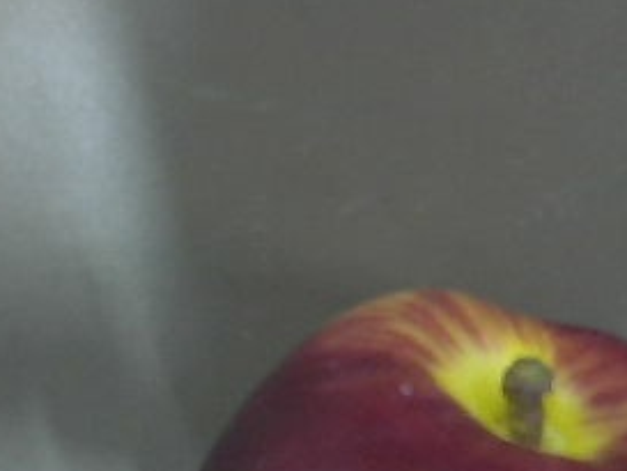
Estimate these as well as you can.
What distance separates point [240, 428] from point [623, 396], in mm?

52 mm

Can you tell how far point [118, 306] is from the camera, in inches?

6.3 in

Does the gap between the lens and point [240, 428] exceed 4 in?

yes

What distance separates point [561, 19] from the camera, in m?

0.153 m

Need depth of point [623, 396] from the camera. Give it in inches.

5.6 in

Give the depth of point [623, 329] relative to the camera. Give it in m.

0.166 m

